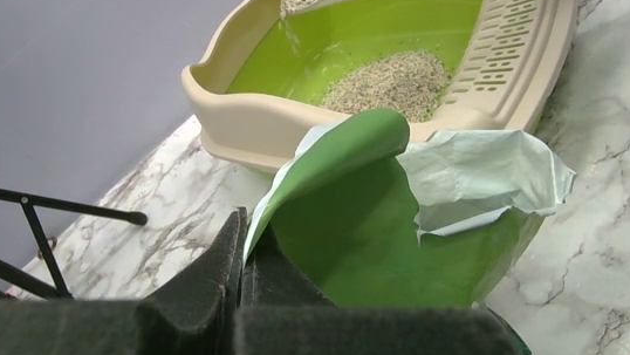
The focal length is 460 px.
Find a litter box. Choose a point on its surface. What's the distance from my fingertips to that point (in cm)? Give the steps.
Where the fingertips would meet: at (250, 224), depth ~ 14.9 cm
Litter box: at (492, 7), depth ~ 39.8 cm
Forward = object depth - fingertip depth = 39.8 - 14.9 = 24.9 cm
Right of the fingertips ~ 20.1 cm
Down from the fingertips ~ -15.7 cm
Total distance = sqrt(forward**2 + right**2 + down**2) = sqrt(24.9**2 + 20.1**2 + (-15.7)**2) = 35.6 cm
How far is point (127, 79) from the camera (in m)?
0.693
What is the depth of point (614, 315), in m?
0.294
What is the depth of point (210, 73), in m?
0.524
